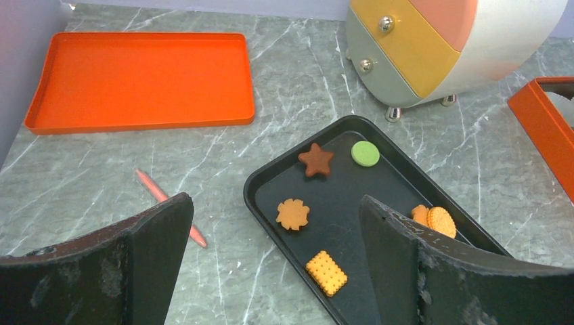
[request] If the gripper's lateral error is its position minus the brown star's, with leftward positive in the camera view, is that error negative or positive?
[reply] Positive.
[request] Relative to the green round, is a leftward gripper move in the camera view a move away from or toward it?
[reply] Away from.
